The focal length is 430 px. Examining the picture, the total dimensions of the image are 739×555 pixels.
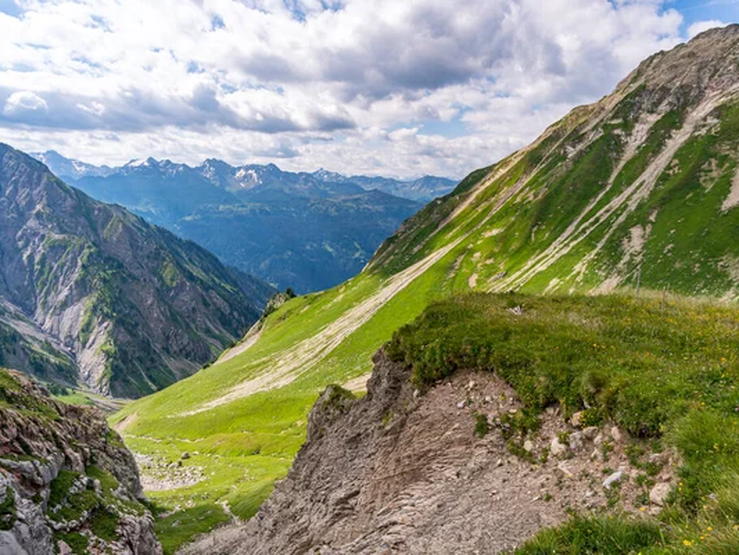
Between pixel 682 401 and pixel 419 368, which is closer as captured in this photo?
pixel 682 401

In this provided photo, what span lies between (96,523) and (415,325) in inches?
1230

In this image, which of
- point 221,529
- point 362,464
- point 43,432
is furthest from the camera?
point 221,529

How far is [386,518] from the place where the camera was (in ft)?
56.5

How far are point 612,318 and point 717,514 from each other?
1418cm

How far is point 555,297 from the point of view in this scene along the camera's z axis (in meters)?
27.3

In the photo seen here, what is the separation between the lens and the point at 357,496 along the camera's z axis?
72.2ft

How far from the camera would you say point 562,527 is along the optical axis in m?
9.83

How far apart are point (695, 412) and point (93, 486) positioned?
45663mm

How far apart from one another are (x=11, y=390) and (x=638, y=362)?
5271 centimetres

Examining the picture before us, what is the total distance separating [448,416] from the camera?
18454 millimetres

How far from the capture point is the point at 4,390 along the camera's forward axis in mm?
41621

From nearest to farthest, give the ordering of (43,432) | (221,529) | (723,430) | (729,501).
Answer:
1. (729,501)
2. (723,430)
3. (43,432)
4. (221,529)

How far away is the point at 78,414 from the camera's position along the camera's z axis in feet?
181

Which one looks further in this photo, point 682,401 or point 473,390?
point 473,390

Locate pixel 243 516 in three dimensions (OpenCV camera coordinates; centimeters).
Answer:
(-1429, 2721, 4928)

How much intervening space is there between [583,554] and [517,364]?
30.6 ft

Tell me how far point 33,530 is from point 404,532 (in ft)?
87.6

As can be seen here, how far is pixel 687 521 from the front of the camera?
854 centimetres

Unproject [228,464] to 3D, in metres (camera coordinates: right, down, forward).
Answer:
(-23.02, 30.50, 70.82)

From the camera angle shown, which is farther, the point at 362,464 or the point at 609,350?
the point at 362,464

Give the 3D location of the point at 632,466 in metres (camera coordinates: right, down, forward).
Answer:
(7.50, 5.40, 12.33)

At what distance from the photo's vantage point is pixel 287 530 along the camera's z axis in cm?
2654
